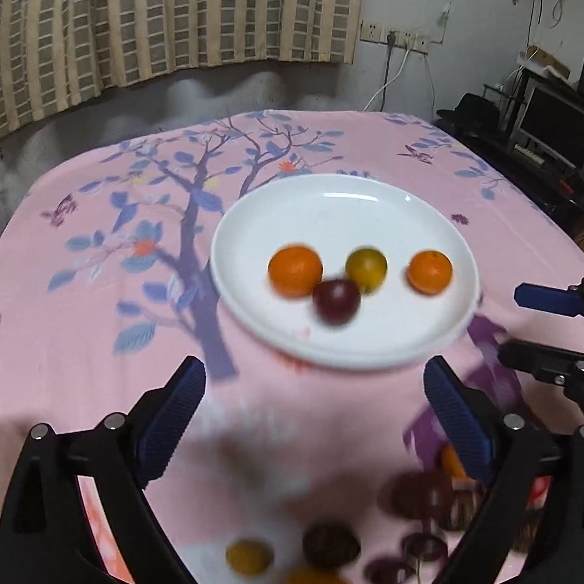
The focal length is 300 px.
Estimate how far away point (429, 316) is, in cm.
25.4
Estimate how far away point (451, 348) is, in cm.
24.0
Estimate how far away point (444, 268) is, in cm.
25.2
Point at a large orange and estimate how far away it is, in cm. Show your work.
Location: (294, 269)
Opposite edges: (268, 271), (322, 271)
Apparent size = 322 − 268 = 54 px
Physical size ≈ 4.4 cm
Distance from the camera = focal length × physical size / apparent size = 300 × 4.4 / 54 = 24.4 cm
